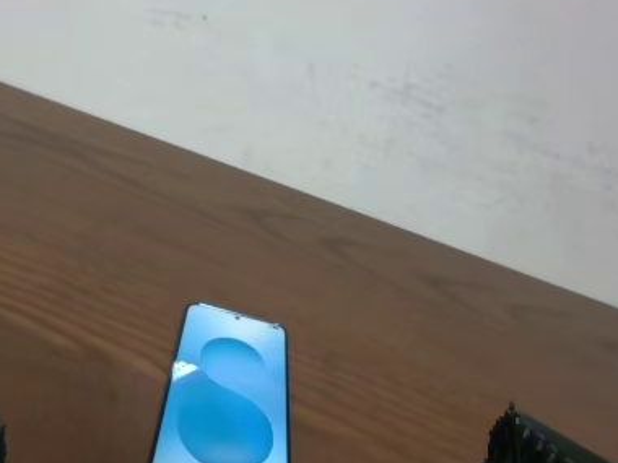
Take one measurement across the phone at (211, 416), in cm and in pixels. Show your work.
True size ≈ 7.2 cm
Edges: (163, 406), (288, 432)
Apparent size = √((288 - 163)² + (432 - 406)²) = 128 px
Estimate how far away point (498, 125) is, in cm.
55.5
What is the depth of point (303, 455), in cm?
30.5
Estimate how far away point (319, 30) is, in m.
0.536
